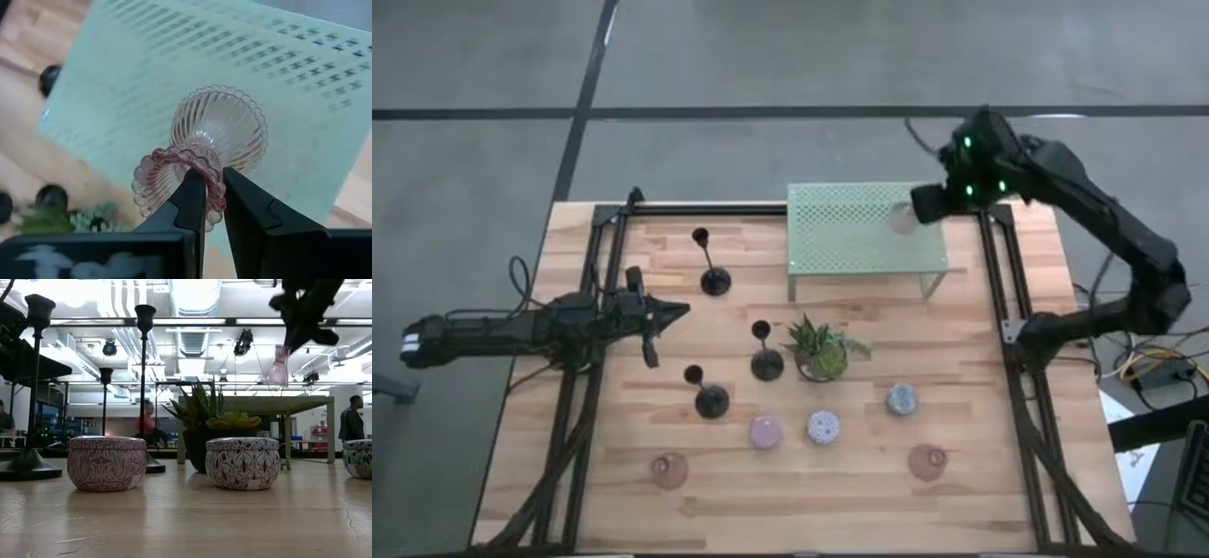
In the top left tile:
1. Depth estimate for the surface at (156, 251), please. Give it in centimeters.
About 3 centimeters.
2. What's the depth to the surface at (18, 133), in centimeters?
About 52 centimeters.
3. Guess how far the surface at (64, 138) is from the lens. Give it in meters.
About 0.29 meters.
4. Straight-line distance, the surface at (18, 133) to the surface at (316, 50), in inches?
About 22 inches.
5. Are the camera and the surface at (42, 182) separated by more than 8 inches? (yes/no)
Yes.
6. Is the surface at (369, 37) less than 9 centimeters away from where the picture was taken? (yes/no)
No.
